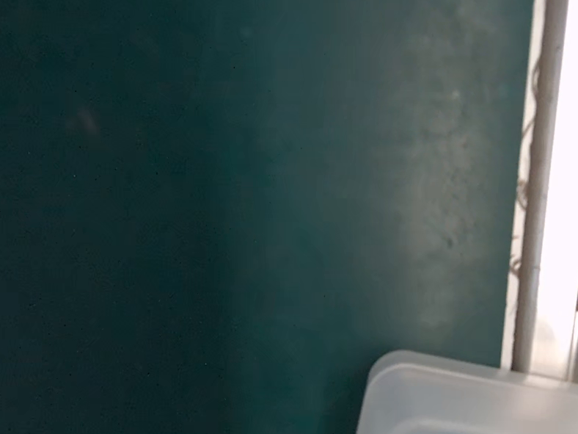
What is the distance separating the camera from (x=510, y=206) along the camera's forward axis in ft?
0.299

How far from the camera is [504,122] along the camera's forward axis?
3.52 inches

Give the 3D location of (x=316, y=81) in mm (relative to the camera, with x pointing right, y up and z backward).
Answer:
(6, 21, -92)

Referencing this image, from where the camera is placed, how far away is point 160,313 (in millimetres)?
102

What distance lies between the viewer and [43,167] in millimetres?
101

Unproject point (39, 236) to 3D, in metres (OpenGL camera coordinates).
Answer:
(-0.041, -0.005, -0.103)

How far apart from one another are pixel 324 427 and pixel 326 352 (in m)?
0.016

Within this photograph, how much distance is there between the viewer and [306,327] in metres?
0.098

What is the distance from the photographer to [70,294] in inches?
4.08

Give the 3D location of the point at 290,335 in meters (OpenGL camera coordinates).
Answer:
(0.001, -0.022, -0.099)

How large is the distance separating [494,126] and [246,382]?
6.7 cm

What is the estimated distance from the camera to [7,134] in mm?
100

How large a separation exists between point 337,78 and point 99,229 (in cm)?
4.9

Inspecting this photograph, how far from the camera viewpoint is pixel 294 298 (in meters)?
0.098

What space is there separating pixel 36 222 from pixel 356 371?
0.202ft

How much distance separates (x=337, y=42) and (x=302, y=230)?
0.031 m

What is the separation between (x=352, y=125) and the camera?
9.2 cm
